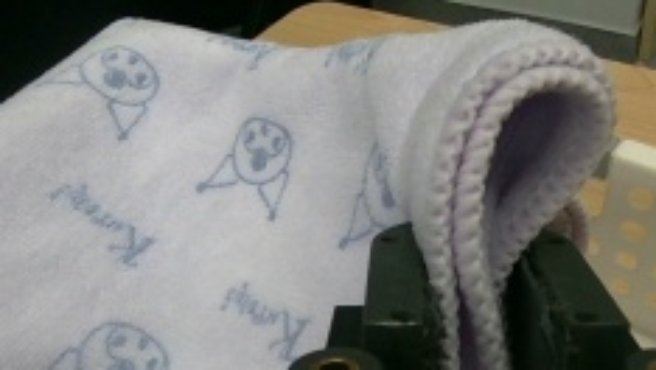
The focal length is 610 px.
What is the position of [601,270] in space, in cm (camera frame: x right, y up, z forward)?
(10.7, -3.3, 22.4)

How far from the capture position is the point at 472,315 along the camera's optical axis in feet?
0.277

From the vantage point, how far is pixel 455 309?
85 mm

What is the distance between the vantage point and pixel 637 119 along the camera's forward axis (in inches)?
12.90

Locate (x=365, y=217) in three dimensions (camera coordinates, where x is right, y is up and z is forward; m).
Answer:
(0.007, -0.006, 0.111)

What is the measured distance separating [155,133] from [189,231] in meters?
0.036

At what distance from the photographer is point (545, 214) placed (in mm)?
90

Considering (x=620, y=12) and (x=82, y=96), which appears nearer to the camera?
(x=82, y=96)

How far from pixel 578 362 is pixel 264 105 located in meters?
0.098

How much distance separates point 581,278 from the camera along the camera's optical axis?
0.262 feet

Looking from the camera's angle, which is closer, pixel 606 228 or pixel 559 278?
pixel 559 278

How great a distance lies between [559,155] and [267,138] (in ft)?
0.234

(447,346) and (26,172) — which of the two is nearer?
(447,346)

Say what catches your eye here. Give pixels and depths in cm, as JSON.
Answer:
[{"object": "towel", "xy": [102, 264], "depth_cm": 13.6}]

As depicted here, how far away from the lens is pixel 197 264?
13.1 centimetres

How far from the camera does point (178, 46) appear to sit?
17.4 cm

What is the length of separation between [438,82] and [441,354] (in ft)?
0.135

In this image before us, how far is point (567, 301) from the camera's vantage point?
2.90 inches
